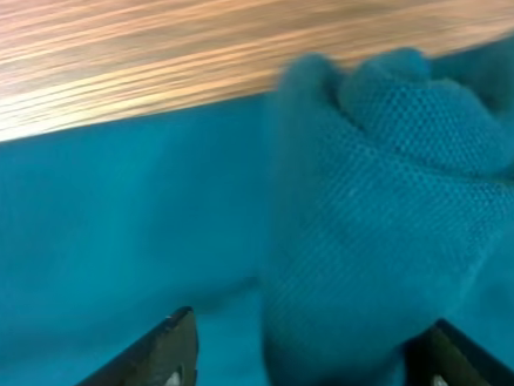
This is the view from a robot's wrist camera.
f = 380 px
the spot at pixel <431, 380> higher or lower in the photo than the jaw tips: Lower
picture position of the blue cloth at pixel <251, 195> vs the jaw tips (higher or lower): Higher
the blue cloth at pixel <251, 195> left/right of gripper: Left
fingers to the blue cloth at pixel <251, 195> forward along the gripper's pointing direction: 0.067 metres
